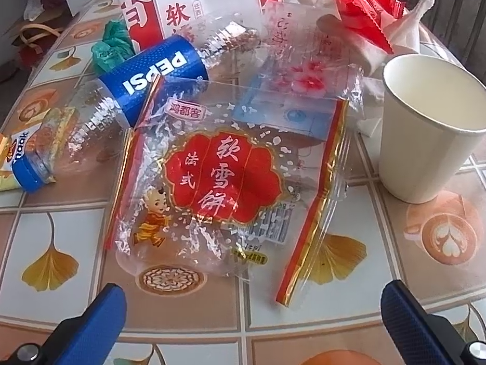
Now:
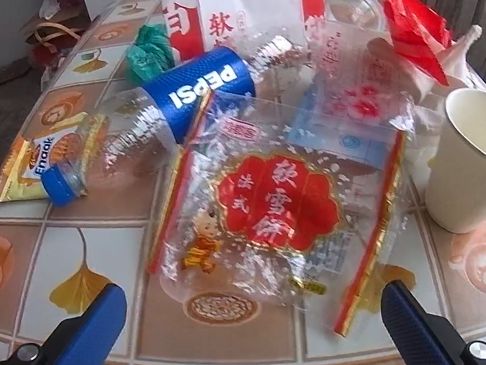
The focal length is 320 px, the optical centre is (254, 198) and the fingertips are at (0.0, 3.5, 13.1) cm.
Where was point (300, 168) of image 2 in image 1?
[242, 143]
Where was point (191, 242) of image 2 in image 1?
[140, 217]
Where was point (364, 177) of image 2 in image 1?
[307, 149]
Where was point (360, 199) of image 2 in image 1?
[303, 170]
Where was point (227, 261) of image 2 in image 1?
[174, 234]
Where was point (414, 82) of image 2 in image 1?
[362, 54]
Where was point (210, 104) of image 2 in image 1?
[158, 89]
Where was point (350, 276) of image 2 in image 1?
[292, 246]
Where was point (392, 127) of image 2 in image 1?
[334, 98]
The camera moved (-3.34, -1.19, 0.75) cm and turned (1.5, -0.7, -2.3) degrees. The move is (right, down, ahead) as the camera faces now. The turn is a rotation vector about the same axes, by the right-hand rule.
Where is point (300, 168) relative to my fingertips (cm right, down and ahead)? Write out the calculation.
Same point in image 1: (242, 143)
Lens distortion: small
Without the rotation = (242, 143) rotated by (-1.5, 0.7, 2.3) degrees = (248, 151)
Disparity in x = 248 − 300 = -52 px
Pixels from centre = 248 − 254 = -6 px
Depth = (focal length × move right − pixels from centre × move ahead) / disparity = (320 × (-3.34) − (-6) × 0.75) / (-52) = (-1068.8 − (-4.5)) / (-52) = -1064.3 / (-52) = 20.5 cm
Right of the camera = (x − centre x) × depth / focal length = (300 − 254) × 20.5 / 320 = 2.9 cm
Down from the camera = (y − centre y) × depth / focal length = (168 − 198) × 20.5 / 320 = -1.9 cm
From the fingertips = (right, down, depth) − fingertips = (2.9, -1.9, 20.5) − (0.0, 3.5, 13.1) = (2.9, -5.4, 7.4) cm
Between the fingers? no
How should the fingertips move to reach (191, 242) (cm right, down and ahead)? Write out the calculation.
Same point in image 1: (140, 217)
Lens distortion: too large to triangulate
Depth by eye ≈ 19.7 cm
Right of the camera = (x − centre x) × depth / focal length = (191 − 254) × 19.7 / 320 = -3.9 cm
Down from the camera = (y − centre y) × depth / focal length = (242 − 198) × 19.7 / 320 = 2.7 cm
From the fingertips = (right, down, depth) − fingertips = (-3.9, 2.7, 19.7) − (0.0, 3.5, 13.1) = (-3.9, -0.8, 6.6) cm
Between the fingers? no
